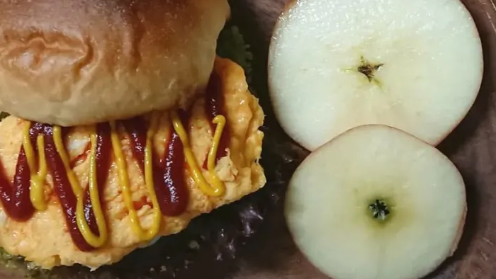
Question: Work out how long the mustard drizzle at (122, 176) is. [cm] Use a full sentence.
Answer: At its longest, the mustard drizzle at (122, 176) measures roughly 6.2 centimetres.

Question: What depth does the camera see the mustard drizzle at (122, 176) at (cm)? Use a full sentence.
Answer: Relative to the camera, the mustard drizzle at (122, 176) sits at a depth of 35.8 centimetres.

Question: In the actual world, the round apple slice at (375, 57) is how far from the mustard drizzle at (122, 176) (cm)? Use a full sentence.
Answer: The vector from the round apple slice at (375, 57) to the mustard drizzle at (122, 176) has a length of 10.4 centimetres.

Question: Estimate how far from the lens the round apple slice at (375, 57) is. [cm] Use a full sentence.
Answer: The image puts the round apple slice at (375, 57) at a depth of 39.9 centimetres.

